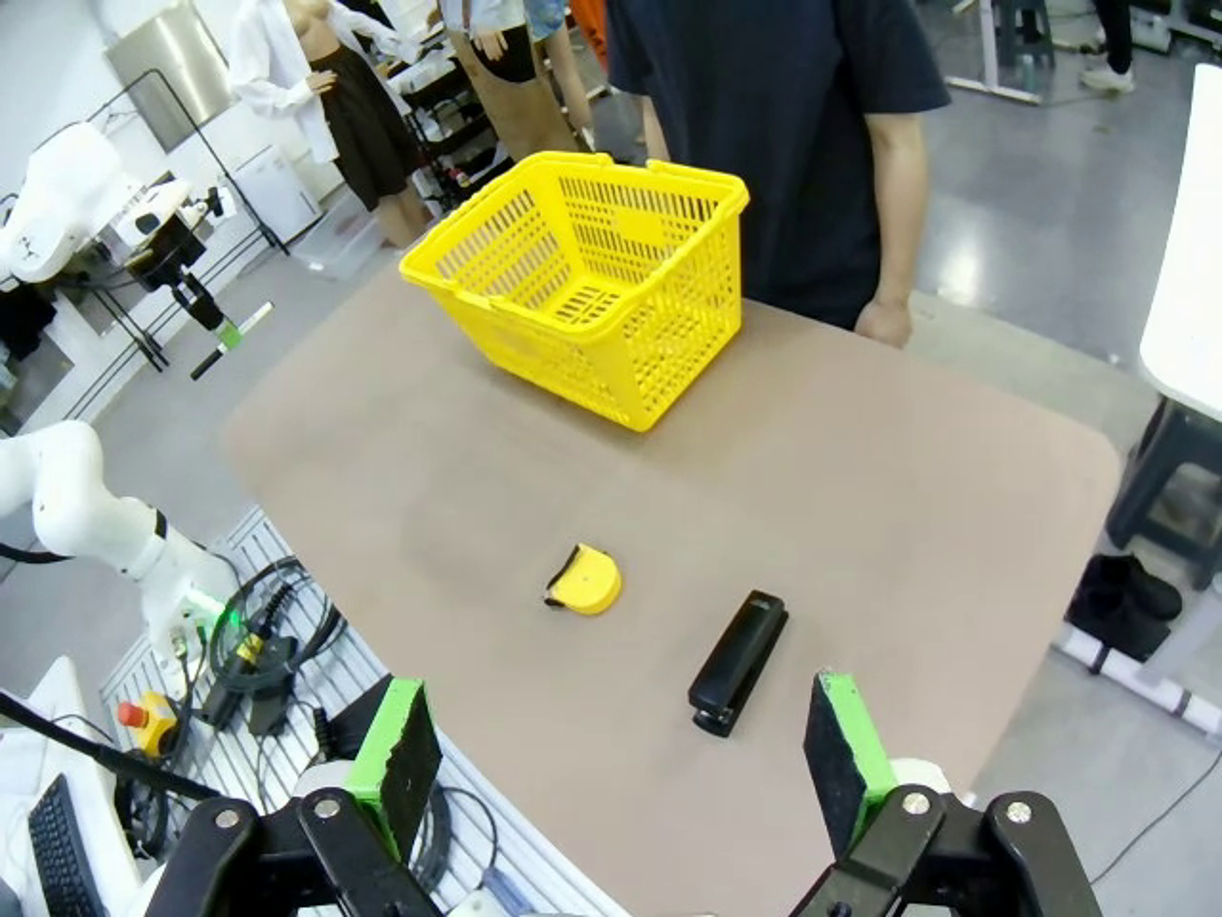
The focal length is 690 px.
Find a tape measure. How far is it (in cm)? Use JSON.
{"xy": [587, 579], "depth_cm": 62.3}
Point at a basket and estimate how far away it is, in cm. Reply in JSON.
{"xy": [583, 287], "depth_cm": 93.3}
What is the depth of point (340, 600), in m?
0.744
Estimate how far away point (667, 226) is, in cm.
75.9
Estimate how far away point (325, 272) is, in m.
3.446
